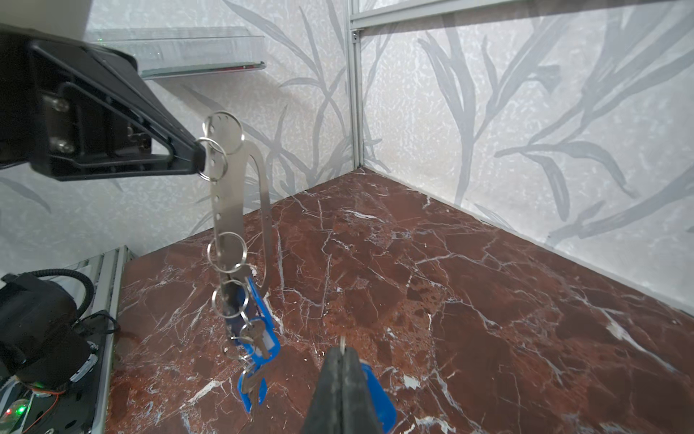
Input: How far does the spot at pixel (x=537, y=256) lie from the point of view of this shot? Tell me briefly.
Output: Around 44.9 centimetres.
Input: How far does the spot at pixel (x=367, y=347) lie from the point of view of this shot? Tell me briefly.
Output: Around 34.8 centimetres.
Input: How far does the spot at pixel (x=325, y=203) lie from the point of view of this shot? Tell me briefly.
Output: Around 67.9 centimetres.
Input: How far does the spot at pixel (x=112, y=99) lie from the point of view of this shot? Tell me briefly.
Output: Around 12.8 centimetres.
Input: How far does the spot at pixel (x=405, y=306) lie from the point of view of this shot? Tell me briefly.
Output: Around 39.5 centimetres.
